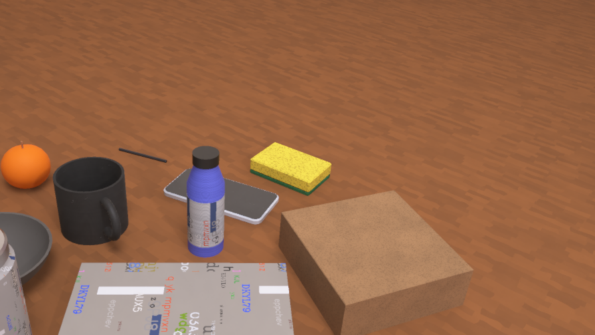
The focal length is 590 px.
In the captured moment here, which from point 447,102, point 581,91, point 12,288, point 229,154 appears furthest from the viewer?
point 581,91

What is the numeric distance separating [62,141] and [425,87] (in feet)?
2.32

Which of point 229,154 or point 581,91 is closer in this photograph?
point 229,154

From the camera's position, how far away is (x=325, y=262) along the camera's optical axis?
632mm

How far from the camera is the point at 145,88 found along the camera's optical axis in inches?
43.04

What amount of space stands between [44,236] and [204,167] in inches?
7.92

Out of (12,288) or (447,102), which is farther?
(447,102)

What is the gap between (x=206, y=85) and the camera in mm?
1129

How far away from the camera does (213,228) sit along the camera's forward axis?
0.69 m

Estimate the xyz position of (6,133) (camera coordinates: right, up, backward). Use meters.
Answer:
(-0.451, 0.052, -0.912)

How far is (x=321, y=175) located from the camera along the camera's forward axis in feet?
2.78

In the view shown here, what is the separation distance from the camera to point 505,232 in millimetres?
798

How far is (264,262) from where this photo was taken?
70.6 cm

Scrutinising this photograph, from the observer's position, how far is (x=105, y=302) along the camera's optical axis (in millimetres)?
594

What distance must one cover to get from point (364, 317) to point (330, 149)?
1.301 ft

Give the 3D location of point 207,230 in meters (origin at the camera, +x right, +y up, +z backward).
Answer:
(-0.105, -0.074, -0.684)

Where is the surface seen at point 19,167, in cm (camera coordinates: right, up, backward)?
(-35.9, 0.0, -75.9)

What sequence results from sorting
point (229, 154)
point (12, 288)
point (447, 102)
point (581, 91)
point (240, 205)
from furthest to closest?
point (581, 91)
point (447, 102)
point (229, 154)
point (240, 205)
point (12, 288)

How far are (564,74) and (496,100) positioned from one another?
10.68 inches

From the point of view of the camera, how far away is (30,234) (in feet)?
2.23

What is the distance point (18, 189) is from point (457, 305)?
58.4 cm

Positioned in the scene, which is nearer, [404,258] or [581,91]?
[404,258]

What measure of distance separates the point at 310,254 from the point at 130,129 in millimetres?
453
